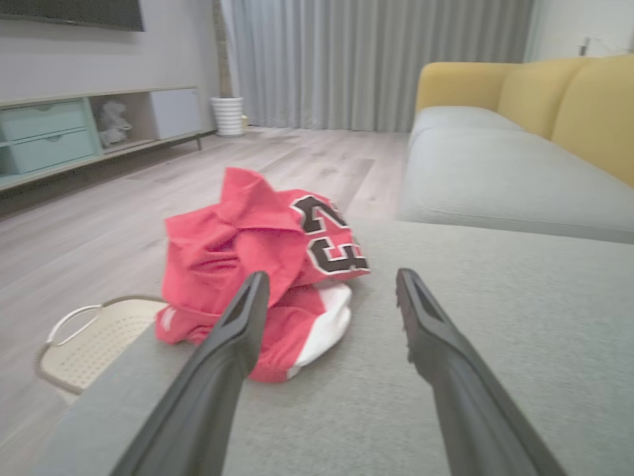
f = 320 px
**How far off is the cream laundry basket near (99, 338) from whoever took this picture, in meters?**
0.692 m

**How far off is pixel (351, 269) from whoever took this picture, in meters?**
0.315 m

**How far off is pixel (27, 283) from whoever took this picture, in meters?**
1.050 m

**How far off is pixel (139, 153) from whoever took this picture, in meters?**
2.765 m

